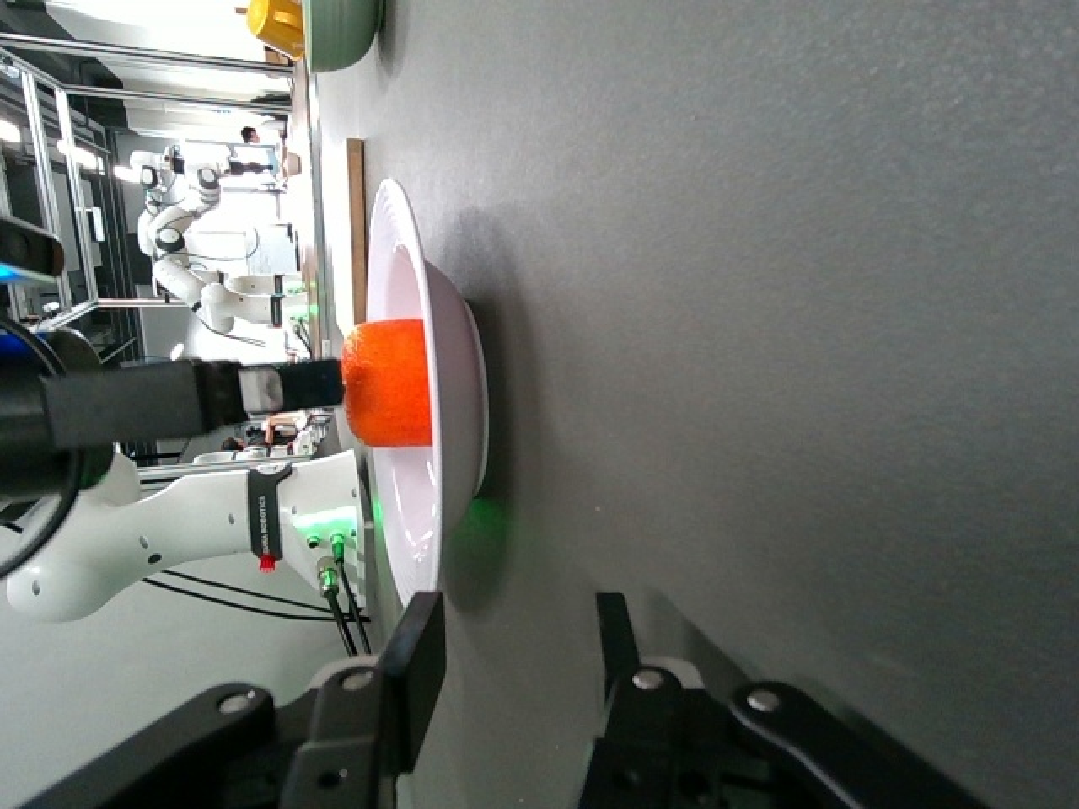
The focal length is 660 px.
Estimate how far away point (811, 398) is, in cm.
11.2
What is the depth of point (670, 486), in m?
0.155
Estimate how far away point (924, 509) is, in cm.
9.2
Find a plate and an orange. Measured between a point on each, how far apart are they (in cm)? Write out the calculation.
Plate: pixel (442, 439), depth: about 24.0 cm
Orange: pixel (390, 381), depth: about 29.2 cm
Difference across the image: about 3.9 cm
Depth difference = 29.2 - 24.0 = 5.2 cm
Total distance = sqrt(difference across the image^2 + depth difference^2) = sqrt(3.9^2 + 5.2^2) = 6.5 cm
